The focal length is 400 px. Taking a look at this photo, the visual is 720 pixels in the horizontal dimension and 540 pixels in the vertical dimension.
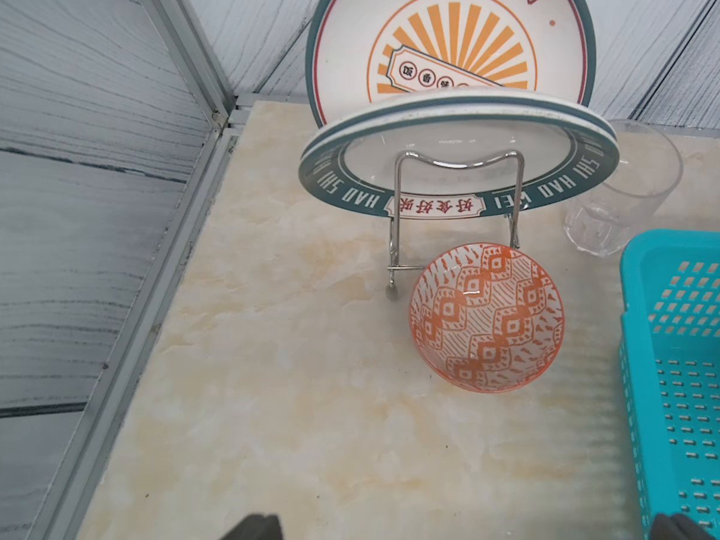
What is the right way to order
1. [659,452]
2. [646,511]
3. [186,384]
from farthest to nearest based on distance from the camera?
[186,384], [646,511], [659,452]

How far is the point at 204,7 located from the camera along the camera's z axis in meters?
0.482

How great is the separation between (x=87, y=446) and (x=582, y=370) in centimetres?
40.8

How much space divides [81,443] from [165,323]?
0.360 ft

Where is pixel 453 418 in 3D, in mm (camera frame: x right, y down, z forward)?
(74, 110, 299)

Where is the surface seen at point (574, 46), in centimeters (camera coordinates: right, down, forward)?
(14.2, -13.8, 24.6)

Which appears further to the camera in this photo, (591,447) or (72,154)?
(72,154)

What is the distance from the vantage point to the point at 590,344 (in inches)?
12.00

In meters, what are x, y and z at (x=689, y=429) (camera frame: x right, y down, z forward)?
(0.258, 0.117, 0.257)

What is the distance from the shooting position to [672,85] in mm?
394

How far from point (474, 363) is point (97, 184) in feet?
1.172

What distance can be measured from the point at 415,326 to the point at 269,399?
0.132 m

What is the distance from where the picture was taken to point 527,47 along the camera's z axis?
263 millimetres

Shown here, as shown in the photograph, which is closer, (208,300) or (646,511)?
(646,511)

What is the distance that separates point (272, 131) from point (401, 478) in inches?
14.55

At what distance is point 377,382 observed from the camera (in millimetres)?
325

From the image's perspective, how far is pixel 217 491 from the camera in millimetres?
309

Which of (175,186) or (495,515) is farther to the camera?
(175,186)

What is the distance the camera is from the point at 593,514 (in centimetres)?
24.7

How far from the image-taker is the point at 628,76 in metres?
0.401

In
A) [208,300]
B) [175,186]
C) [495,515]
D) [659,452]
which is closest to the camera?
[659,452]

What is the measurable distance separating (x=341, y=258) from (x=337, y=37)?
0.570ft

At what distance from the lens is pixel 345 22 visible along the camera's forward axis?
0.266 m
